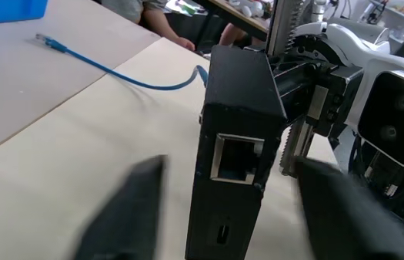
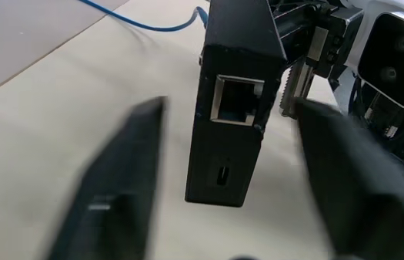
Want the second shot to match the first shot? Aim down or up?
Up.

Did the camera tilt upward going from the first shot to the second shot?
No.

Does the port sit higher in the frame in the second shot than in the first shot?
Yes.

